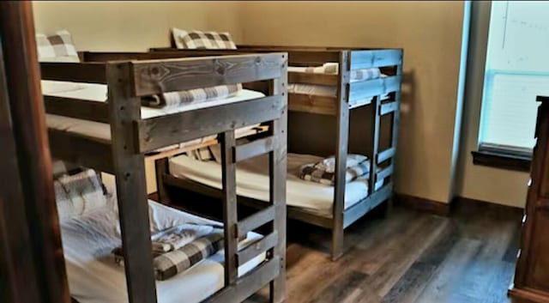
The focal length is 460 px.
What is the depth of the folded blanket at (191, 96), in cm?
180.9
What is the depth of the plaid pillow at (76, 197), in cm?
245.1
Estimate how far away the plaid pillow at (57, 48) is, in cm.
253.7
